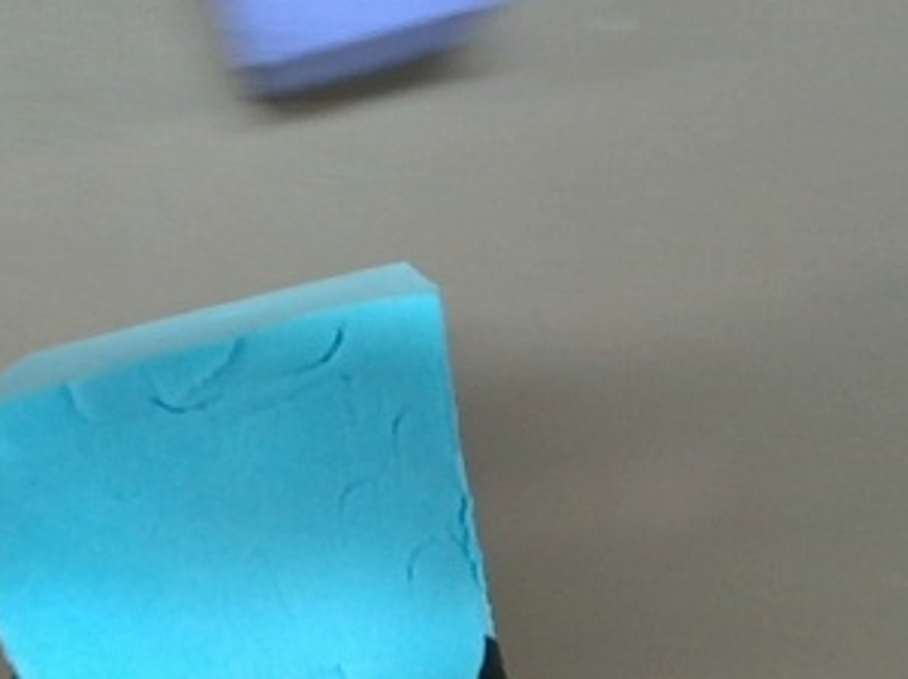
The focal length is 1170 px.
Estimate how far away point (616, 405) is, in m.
0.317
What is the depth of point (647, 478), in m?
0.318
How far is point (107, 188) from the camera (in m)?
0.307
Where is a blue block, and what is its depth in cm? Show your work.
Pixel: (212, 508)
Edge pixels: (5, 649), (468, 511)
Apparent span = sqrt((468 - 5)^2 + (649 - 511)^2) = 483 px
Physical span ≈ 5.4 cm
Depth = focal length * physical span / apparent span = 1170 * 5.4 / 483 = 13.1 cm
